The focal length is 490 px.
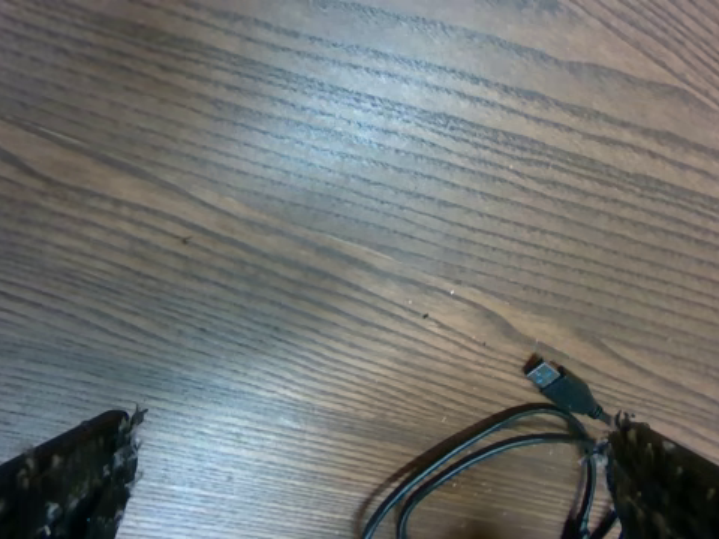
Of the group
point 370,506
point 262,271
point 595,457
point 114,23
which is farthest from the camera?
point 595,457

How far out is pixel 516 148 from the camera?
0.200 m

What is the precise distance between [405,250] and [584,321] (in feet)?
0.340

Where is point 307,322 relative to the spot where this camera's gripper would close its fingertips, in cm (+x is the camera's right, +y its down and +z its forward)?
(-2.4, -1.2, 10.5)

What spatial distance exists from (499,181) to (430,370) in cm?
8.9

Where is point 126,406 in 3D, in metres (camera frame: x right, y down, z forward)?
(-0.091, 0.054, 0.193)

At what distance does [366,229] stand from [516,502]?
6.97 inches

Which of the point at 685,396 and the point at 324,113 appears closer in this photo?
the point at 324,113

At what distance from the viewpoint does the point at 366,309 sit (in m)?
0.205

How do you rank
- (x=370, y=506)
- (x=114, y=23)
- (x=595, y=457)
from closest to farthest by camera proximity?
(x=114, y=23)
(x=370, y=506)
(x=595, y=457)

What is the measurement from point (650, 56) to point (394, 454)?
21.2cm

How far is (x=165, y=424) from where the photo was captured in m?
0.199

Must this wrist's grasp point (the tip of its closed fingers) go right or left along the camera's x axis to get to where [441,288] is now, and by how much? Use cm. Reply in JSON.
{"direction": "right", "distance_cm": 3.3}

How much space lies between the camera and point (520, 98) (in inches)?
7.66

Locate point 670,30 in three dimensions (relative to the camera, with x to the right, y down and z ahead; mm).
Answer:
(133, -102, 202)

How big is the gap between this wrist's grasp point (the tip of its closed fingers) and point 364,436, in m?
0.135

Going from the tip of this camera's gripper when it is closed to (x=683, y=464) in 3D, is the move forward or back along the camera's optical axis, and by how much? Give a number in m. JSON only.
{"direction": "back", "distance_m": 0.023}

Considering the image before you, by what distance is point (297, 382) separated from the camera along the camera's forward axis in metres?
0.207

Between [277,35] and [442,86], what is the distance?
6.3cm

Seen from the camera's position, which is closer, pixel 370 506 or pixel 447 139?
pixel 447 139

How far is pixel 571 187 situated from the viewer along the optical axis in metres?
0.212

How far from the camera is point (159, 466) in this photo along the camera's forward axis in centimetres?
20.3

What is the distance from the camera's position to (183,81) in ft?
0.541

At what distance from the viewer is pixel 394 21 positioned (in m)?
0.175

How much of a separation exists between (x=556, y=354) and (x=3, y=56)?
0.247 meters

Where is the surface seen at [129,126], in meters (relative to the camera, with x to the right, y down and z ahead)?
(-0.077, -0.048, 0.165)

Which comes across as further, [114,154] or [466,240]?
[466,240]
